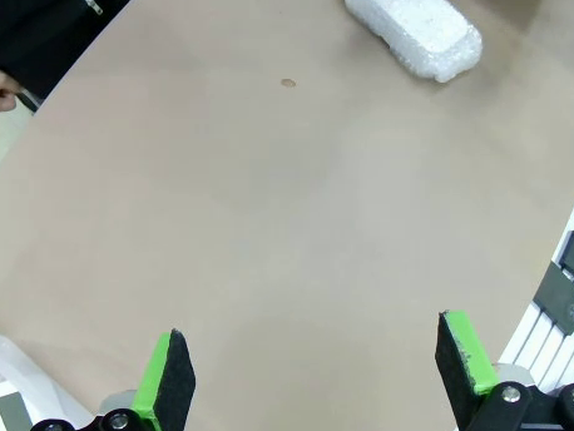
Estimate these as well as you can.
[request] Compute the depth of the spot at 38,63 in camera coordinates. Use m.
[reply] It's roughly 0.590 meters from the lens.
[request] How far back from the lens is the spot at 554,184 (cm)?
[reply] I'd say 46.6 centimeters.
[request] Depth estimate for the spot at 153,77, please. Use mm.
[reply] The spot at 153,77 sits about 494 millimeters away.
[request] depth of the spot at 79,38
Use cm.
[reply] 60.0 centimeters or so.
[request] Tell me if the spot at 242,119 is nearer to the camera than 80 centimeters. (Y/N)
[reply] Y.
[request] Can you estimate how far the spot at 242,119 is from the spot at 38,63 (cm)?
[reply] Around 36.8 centimeters.
